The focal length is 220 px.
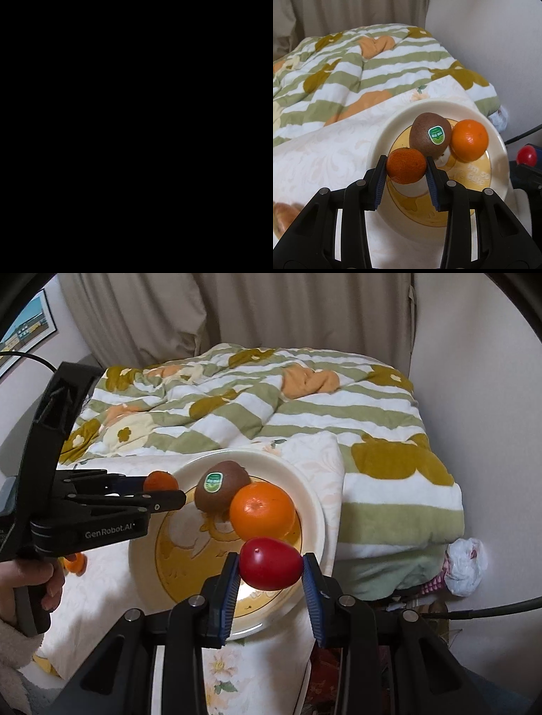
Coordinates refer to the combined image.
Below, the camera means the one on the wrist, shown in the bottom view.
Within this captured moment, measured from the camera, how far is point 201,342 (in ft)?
3.339

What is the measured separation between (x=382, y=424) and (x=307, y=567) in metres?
0.594

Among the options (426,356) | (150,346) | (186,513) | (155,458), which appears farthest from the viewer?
(150,346)

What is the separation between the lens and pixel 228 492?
0.204m

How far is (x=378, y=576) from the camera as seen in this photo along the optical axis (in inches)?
16.96

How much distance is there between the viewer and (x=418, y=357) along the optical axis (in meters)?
0.716

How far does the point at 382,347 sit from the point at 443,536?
1168 mm

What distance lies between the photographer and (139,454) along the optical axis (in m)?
0.615

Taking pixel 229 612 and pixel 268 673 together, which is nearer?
pixel 229 612

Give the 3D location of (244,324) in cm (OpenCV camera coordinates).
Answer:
(-15.3, -100.3, 99.1)

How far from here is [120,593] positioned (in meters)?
0.194

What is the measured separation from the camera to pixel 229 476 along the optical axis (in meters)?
0.208

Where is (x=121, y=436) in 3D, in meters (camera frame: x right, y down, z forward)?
(-0.587, -0.236, 0.685)

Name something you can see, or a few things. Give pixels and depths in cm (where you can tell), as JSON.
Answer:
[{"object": "white flowery sheet", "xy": [305, 466]}, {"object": "fluffy sleeve", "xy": [4, 639]}, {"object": "puffy blanket", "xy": [255, 405], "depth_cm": 60.9}, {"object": "white plastic bag", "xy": [467, 566]}, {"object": "red tomato", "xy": [271, 563], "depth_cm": 10.3}]

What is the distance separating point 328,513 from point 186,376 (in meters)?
1.016

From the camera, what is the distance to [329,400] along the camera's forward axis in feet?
2.137

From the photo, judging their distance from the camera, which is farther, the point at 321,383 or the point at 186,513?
the point at 321,383

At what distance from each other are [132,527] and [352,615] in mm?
125
